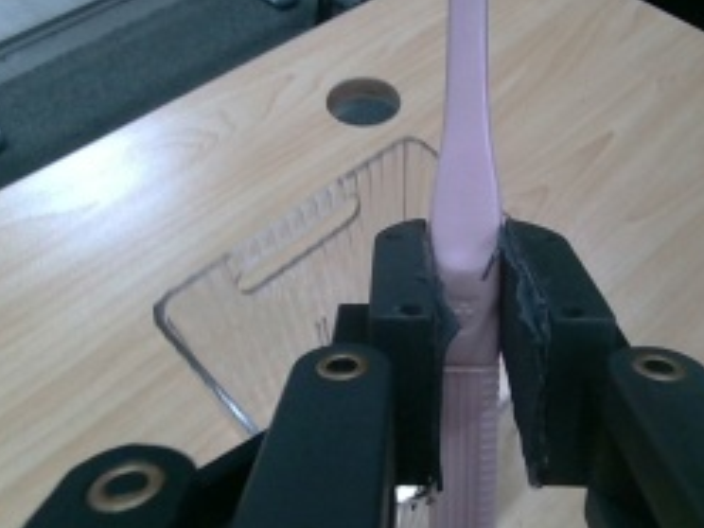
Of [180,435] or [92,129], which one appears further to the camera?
[92,129]

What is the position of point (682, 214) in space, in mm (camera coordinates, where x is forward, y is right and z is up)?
(344, 195, 30)

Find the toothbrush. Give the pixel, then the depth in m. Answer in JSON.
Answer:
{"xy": [469, 183], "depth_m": 0.102}

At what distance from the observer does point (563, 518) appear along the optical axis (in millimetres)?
251

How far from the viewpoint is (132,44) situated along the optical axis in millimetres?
1470

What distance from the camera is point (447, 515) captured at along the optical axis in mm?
104

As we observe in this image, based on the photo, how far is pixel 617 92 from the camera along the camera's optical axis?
1.341 ft

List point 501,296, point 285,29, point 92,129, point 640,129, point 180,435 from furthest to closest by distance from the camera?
1. point 285,29
2. point 92,129
3. point 640,129
4. point 180,435
5. point 501,296

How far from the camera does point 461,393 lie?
10.1cm

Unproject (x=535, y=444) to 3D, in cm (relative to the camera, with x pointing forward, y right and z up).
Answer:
(8.2, 2.5, -2.5)

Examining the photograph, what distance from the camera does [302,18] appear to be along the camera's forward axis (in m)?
1.51

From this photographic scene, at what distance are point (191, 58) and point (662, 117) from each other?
4.060 ft

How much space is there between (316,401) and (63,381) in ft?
0.89

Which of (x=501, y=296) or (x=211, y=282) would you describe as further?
(x=211, y=282)

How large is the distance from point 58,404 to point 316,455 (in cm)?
27.3

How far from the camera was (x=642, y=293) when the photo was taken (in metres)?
0.31

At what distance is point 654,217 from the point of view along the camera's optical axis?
344mm

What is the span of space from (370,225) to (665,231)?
0.20 metres
